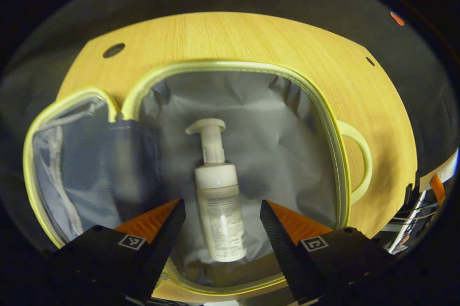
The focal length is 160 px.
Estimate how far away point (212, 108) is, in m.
0.215
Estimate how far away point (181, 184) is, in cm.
18.2
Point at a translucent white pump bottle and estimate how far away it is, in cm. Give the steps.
Position in the image: (216, 174)
Endpoints: (197, 193), (238, 186)
Apparent size = √((238 − 197)² + (193 − 186)²) = 42 px
True size ≈ 4.3 cm
Depth = focal length × true size ÷ apparent size = 160 × 4.3 ÷ 42 = 16.4 cm
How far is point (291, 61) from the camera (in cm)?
27.0
